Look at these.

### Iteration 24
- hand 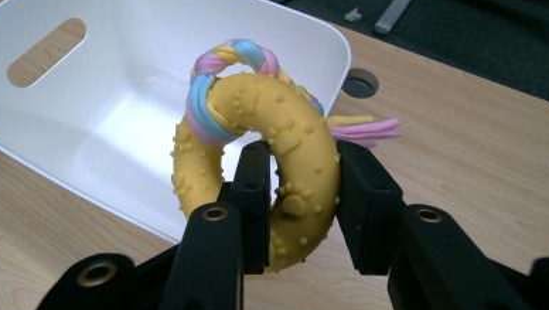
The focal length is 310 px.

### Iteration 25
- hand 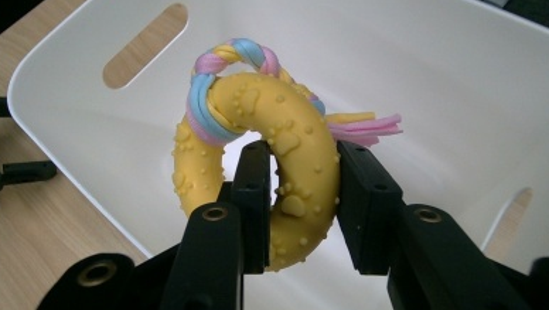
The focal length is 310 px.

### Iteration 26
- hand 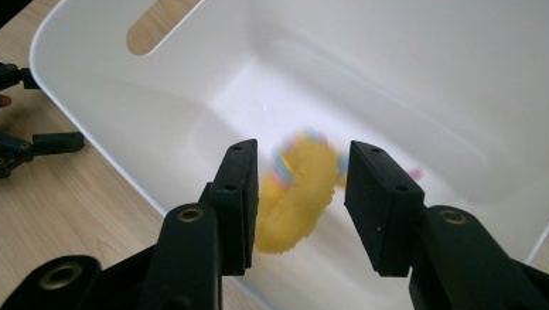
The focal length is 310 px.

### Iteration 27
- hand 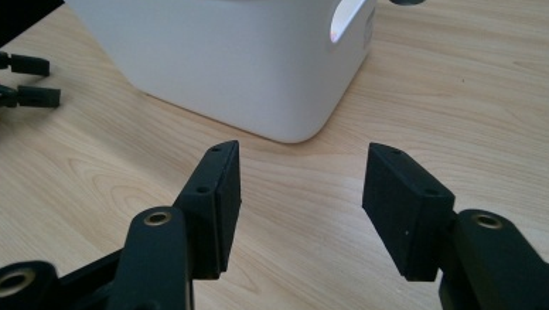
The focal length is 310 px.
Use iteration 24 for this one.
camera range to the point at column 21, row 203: 0.316 m
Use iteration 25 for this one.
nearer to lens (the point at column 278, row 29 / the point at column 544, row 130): the point at column 544, row 130
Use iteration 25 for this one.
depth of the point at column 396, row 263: 0.074 m
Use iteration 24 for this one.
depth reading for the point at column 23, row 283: 0.279 m
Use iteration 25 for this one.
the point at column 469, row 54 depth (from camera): 0.169 m
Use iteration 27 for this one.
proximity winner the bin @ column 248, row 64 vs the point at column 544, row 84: the bin @ column 248, row 64
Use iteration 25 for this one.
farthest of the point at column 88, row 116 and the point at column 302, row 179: the point at column 88, row 116
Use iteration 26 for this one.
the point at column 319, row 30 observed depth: 0.269 m
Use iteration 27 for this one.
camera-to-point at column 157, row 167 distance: 0.298 m
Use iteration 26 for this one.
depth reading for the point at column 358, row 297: 0.224 m
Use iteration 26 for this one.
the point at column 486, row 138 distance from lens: 0.223 m
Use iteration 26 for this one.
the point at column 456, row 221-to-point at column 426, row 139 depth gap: 0.178 m
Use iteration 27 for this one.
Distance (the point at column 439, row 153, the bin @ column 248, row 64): 0.170 m
